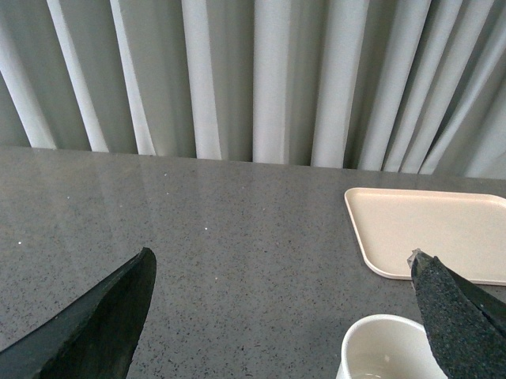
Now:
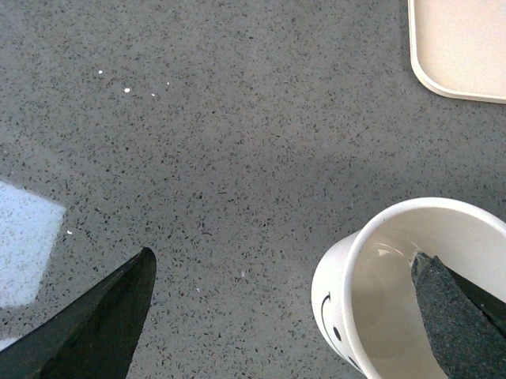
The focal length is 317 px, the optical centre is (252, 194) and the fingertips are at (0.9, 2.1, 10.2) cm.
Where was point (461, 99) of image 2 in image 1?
[402, 280]
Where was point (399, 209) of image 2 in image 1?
[366, 322]
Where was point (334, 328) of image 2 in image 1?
out of view
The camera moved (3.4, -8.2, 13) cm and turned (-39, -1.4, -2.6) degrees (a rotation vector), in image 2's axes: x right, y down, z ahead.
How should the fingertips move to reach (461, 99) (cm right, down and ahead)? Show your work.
Match in image 1: (402, 280)
Lens distortion: small
With the camera's turn undone = (402, 280) rotated by (39, 1.4, 2.6) degrees = (420, 62)
Shift in x = 420 − 461 = -41 px
Pixels from centre = 420 − 252 = 168 px
Depth = (focal length × move right − pixels from centre × move ahead) / shift = (317 × 3.4 − 168 × 13) / (-41) = (1077.8 − 2184) / (-41) = -1106.2 / (-41) = 27.0 cm
Right of the camera ≈ 18.0 cm
Down from the camera ≈ -8.2 cm
From the fingertips = (right, down, depth) − fingertips = (18.0, -8.2, 27.0) − (0.9, 2.1, 10.2) = (17.1, -10.3, 16.8) cm
Is that point where the fingertips would close? no
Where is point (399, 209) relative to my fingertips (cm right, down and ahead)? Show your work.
Match in image 1: (366, 322)
Lens distortion: small
With the camera's turn undone = (366, 322) rotated by (39, 1.4, 2.6) degrees = (370, 102)
Shift in y = 102 − 209 = -107 px
Pixels from centre = 102 − 194 = -92 px
Depth = (focal length × move down − pixels from centre × move ahead) / shift = (317 × (-8.2) − (-92) × 13) / (-107) = (-2599.4 − (-1196)) / (-107) = -1403.4 / (-107) = 13.1 cm
Right of the camera = (x − centre x) × depth / focal length = (399 − 252) × 13.1 / 317 = 6.1 cm
Down from the camera = (y − centre y) × depth / focal length = (209 − 194) × 13.1 / 317 = 0.6 cm
From the fingertips = (right, down, depth) − fingertips = (6.1, 0.6, 13.1) − (0.9, 2.1, 10.2) = (5.2, -1.5, 2.9) cm
Is that point where the fingertips would close? no
